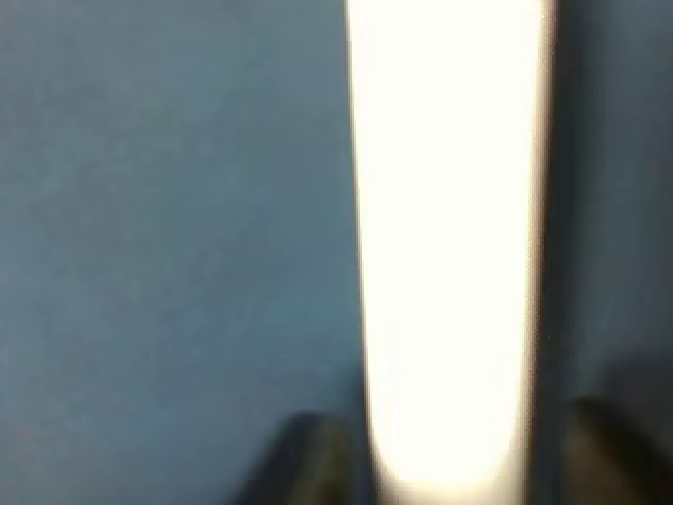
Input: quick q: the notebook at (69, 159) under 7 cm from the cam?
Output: no
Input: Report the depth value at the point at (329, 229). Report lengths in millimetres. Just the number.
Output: 136
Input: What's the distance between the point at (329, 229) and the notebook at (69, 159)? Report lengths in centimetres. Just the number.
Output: 3.0
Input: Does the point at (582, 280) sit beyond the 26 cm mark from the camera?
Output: no
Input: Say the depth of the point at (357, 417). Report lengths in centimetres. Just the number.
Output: 14.6
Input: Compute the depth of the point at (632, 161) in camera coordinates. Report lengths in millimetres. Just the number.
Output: 129
